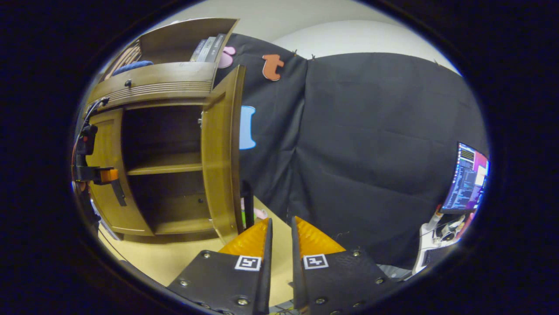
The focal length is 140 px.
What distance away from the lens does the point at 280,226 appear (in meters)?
0.591

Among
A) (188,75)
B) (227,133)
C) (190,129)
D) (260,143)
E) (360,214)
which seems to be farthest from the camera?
(260,143)

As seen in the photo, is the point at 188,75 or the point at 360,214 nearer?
the point at 188,75

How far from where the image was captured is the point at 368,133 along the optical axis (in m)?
0.620

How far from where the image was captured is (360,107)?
63.5 cm

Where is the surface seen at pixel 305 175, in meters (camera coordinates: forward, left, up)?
(1.001, -0.189, -0.117)

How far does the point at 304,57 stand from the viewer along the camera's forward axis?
0.930m

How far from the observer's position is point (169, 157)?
42.0 cm

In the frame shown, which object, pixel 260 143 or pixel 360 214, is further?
pixel 260 143

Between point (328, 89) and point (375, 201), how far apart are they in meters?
0.838

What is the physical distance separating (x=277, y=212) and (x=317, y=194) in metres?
0.449

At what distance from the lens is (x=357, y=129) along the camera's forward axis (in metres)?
0.670

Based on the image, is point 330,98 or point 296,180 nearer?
point 330,98

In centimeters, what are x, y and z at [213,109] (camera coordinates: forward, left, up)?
(21.2, 11.7, 10.4)

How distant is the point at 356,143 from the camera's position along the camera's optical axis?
2.251ft

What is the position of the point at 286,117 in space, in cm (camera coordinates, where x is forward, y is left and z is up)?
(95.5, -5.1, 35.7)

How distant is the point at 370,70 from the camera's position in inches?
20.42

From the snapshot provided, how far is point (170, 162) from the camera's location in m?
0.364

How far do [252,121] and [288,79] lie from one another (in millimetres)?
486

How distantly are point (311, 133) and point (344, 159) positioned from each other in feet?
1.066

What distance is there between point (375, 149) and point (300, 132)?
571 mm

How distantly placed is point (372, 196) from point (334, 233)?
41.0cm

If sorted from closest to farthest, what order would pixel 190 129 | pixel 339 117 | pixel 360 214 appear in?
pixel 190 129
pixel 360 214
pixel 339 117
